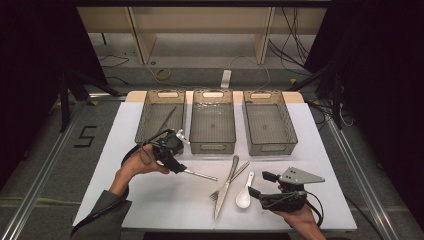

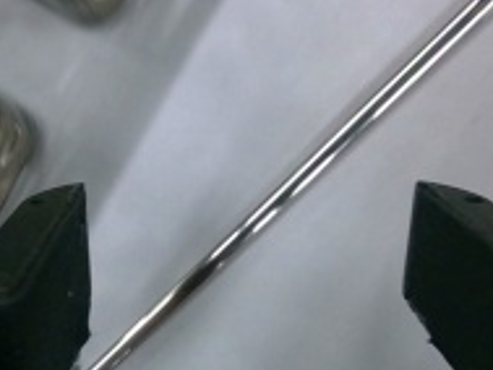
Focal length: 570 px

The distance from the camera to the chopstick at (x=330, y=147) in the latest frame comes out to 16 centimetres.
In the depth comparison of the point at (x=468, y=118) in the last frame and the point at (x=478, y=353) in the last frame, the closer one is the point at (x=478, y=353) in the last frame.
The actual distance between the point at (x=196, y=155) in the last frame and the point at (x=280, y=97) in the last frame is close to 3 centimetres.
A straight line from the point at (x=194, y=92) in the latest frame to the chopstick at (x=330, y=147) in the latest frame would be 4 centimetres long.
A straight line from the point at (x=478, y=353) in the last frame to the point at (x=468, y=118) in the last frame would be 9 centimetres long.
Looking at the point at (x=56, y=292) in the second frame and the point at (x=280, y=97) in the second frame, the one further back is the point at (x=280, y=97) in the second frame.
